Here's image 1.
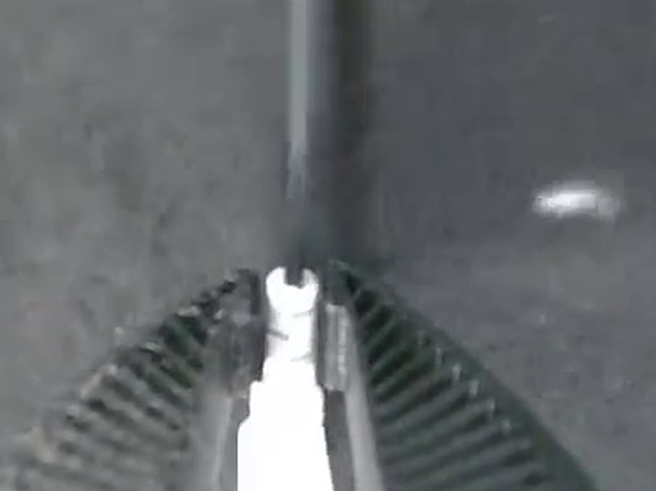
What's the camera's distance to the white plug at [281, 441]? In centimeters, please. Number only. 12.6
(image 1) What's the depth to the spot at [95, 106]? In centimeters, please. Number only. 11.6
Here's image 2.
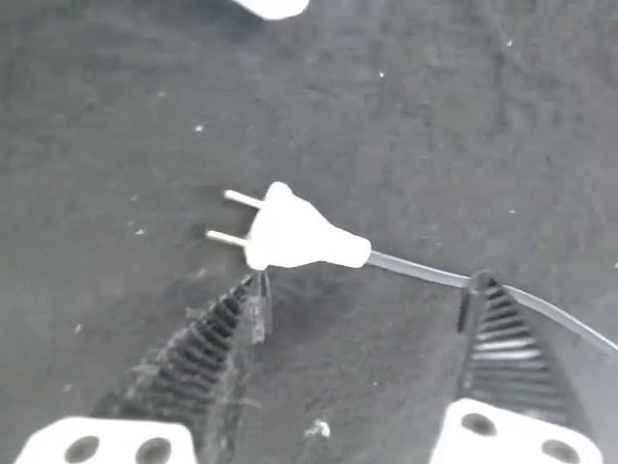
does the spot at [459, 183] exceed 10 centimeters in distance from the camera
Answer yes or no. yes
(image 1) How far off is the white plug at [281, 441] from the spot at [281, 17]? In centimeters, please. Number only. 6.3
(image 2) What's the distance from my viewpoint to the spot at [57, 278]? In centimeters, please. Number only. 11.9
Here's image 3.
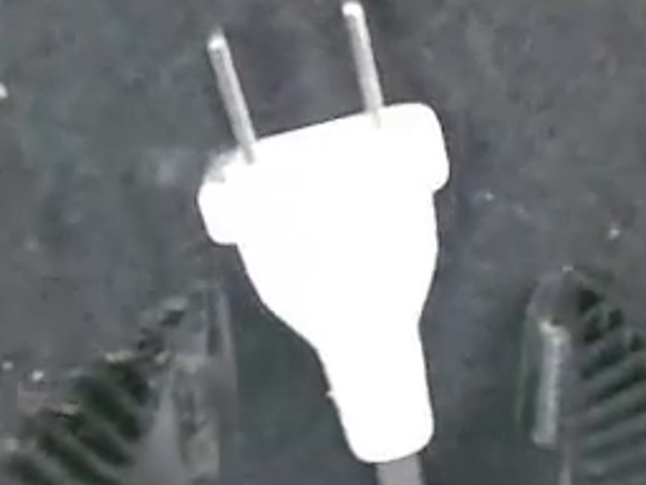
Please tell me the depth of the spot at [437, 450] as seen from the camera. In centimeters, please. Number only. 13.6
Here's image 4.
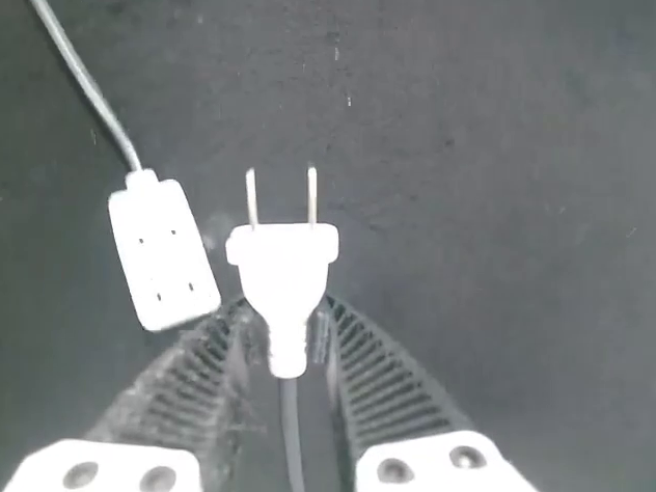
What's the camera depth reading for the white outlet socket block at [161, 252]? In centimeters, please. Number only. 17.5
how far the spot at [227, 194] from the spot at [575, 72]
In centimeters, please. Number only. 19.5
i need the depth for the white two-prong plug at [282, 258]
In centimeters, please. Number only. 11.7
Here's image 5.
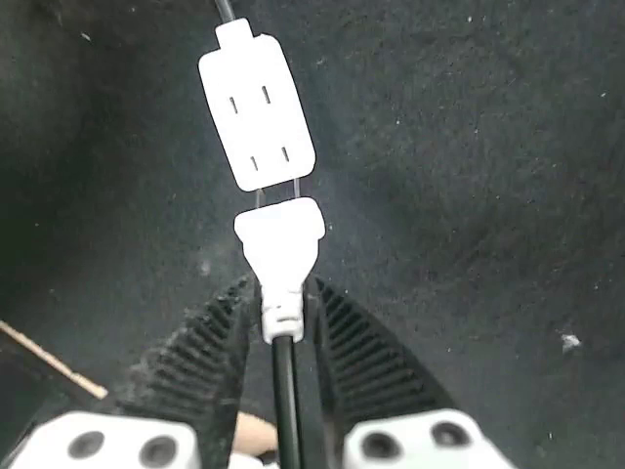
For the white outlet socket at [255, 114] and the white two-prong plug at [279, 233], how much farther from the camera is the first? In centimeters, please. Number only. 2.9
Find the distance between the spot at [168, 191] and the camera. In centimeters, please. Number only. 18.7
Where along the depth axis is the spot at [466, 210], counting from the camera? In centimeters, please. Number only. 18.5
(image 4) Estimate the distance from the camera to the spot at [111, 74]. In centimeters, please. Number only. 19.2
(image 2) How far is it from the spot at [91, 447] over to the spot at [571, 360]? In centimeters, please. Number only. 22.8
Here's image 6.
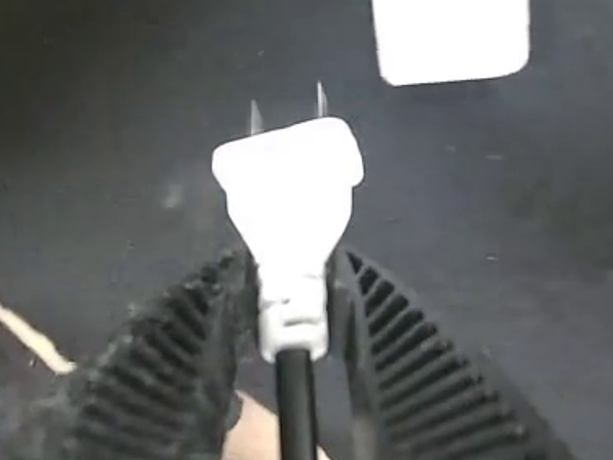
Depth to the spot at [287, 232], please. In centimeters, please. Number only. 12.5
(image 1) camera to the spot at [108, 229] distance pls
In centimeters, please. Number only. 12.8
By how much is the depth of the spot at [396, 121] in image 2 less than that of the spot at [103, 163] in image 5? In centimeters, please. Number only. 5.3
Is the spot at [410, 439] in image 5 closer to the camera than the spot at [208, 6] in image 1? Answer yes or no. yes
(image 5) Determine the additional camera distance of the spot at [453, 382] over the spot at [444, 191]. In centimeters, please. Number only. 4.3
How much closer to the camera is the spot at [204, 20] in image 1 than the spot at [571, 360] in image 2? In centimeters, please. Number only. 11.3
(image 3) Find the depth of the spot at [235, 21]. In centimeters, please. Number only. 11.2
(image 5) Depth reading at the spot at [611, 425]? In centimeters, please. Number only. 23.3
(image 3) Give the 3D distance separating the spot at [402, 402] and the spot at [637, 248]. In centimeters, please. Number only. 3.1
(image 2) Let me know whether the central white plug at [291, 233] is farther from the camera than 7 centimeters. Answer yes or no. yes
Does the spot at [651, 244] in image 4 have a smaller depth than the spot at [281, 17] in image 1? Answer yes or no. no
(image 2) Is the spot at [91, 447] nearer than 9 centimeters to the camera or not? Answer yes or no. yes
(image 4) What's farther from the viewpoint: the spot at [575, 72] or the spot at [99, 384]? spot at [575, 72]
